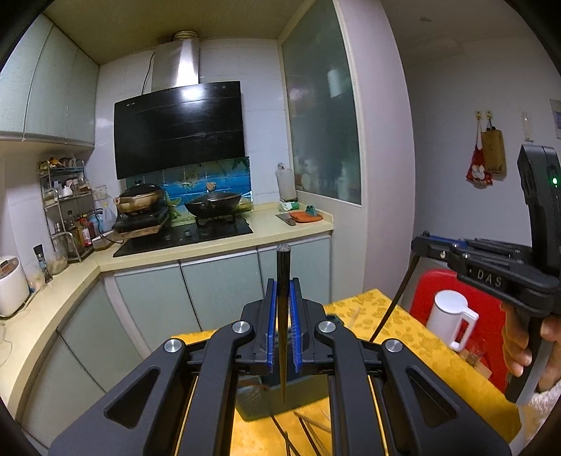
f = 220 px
(1) Now find how far the surface at 256,99 is from the surface at 157,133. No need to be exact. Spell it out.
Solution: seventy-one centimetres
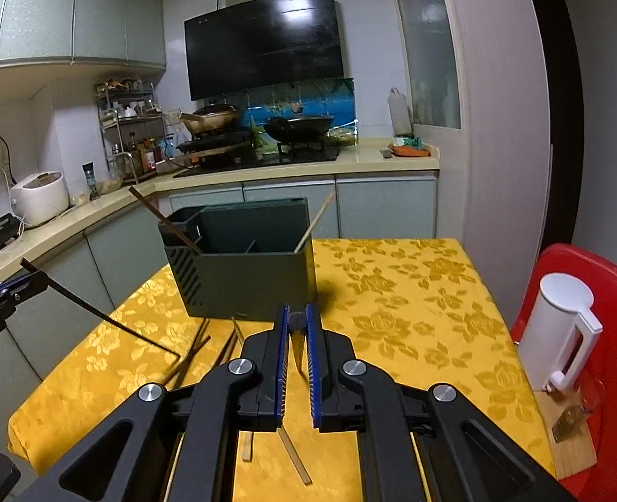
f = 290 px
(2) Now find how far the surface at 430,363 is from the surface at 170,290. No need to be exact. Spell it out.
Solution: forty-seven centimetres
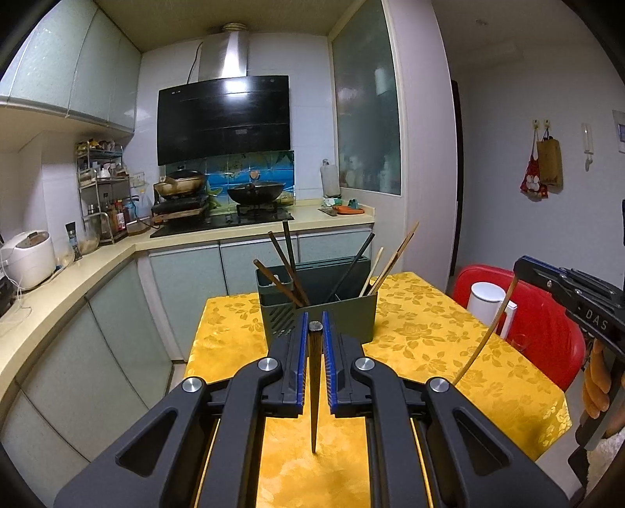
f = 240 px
(3) Now find how far the surface at 411,288 is from the surface at 467,431. No need to be exact. Spell it out.
Solution: sixty-seven centimetres
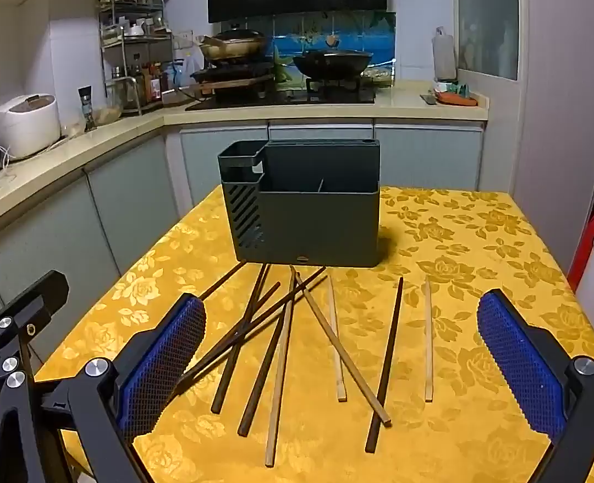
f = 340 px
(4) Now find how far the surface at 509,444 is from the surface at 203,47. No need to be exact. Spell it out.
Solution: one hundred fifty-one centimetres
